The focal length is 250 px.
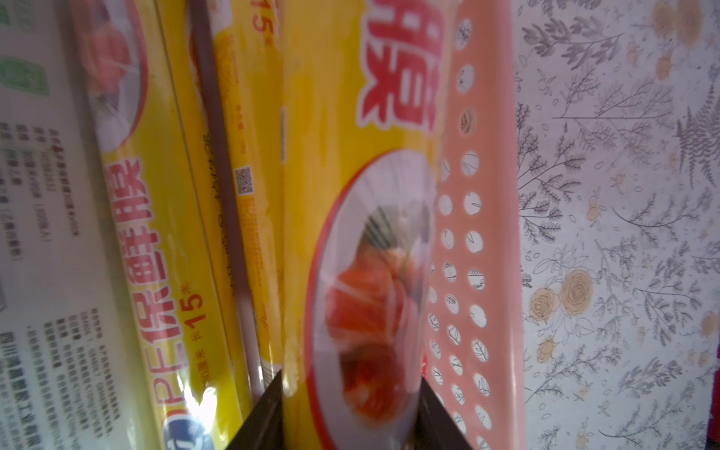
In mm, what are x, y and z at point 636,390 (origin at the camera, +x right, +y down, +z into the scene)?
(276, 144, 243)

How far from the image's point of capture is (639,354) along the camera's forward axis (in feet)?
0.786

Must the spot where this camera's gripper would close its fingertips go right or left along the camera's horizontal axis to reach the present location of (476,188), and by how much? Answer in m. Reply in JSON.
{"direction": "right", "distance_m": 0.054}

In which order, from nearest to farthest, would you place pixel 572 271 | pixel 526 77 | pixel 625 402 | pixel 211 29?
pixel 211 29
pixel 526 77
pixel 572 271
pixel 625 402

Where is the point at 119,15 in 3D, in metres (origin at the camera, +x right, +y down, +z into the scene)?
(-0.079, -0.070, 0.086)

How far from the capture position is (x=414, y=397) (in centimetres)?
7.0

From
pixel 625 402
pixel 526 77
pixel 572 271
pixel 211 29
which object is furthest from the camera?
pixel 625 402

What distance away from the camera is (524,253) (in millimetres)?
193

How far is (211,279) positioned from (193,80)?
0.074 meters

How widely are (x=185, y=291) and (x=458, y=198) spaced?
122 millimetres

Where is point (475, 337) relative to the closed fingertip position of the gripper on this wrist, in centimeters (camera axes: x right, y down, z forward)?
(5.8, -0.4, 2.3)

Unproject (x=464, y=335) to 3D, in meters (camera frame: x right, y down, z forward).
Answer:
(0.055, 0.048, 0.123)

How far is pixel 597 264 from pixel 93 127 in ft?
1.094

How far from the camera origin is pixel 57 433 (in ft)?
0.274

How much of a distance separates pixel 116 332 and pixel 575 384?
0.324 metres

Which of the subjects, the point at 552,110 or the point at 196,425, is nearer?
the point at 196,425

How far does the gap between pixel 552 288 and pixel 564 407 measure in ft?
0.344

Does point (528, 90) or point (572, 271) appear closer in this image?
point (528, 90)

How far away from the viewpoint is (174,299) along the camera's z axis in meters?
0.096

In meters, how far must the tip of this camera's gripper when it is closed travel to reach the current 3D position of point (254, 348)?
0.051

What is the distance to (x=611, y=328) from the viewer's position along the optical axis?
0.743 ft

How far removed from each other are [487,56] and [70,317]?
17.4cm

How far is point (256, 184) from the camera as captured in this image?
10.4 centimetres

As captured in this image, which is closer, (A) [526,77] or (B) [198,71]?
(B) [198,71]

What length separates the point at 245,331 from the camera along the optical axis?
117 mm

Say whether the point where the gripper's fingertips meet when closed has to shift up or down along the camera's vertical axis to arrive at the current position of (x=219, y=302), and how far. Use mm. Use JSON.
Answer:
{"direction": "up", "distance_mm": 23}

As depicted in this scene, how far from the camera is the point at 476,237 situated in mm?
112
